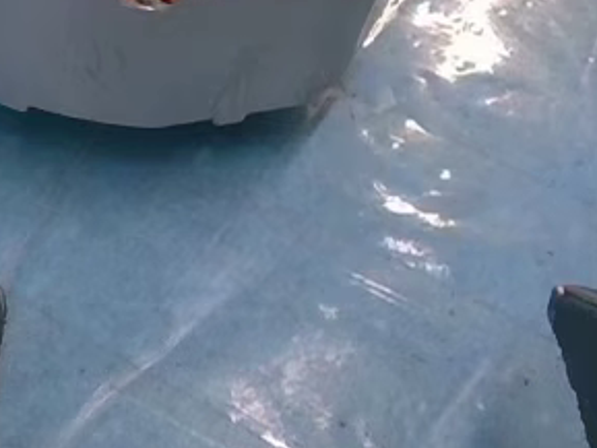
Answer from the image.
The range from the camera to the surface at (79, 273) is 4.6 in.
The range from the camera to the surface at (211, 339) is 4.5 in.
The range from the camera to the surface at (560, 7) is 8.4 in.
